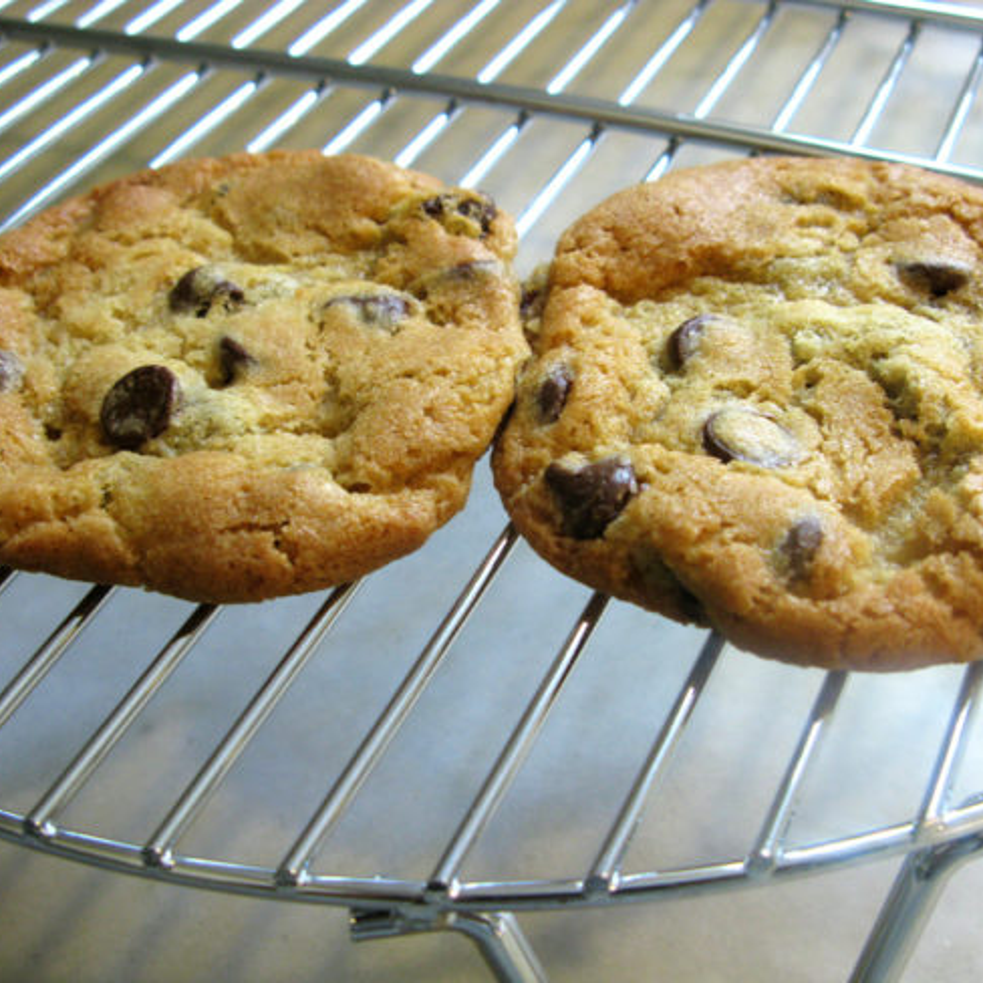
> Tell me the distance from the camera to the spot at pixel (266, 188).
Roughly 0.22 m.
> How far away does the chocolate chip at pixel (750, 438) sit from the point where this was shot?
Roughly 0.18 m.
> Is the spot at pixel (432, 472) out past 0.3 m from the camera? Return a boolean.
False
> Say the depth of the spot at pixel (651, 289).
Roughly 0.20 m.
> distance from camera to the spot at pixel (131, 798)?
Roughly 0.23 m.
